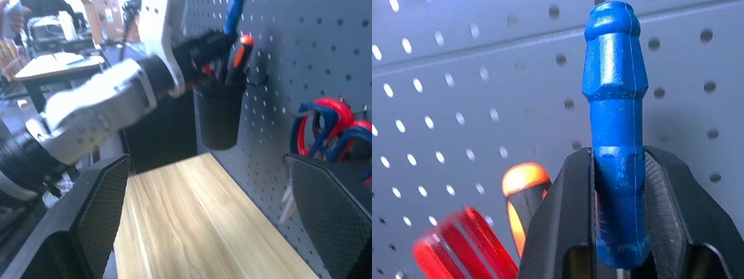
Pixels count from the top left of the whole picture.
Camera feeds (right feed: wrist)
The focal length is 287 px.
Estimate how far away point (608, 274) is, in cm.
9.3
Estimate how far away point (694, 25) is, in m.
0.151
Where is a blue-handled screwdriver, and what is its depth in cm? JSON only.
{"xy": [614, 120], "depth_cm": 8.8}
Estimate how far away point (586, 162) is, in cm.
8.2
